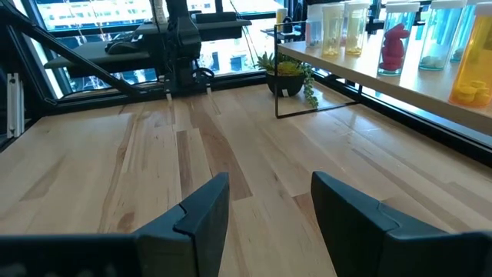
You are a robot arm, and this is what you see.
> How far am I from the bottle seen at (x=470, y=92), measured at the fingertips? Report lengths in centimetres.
around 16 cm
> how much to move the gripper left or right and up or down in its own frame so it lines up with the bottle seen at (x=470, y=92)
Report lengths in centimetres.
14 cm right, 3 cm up
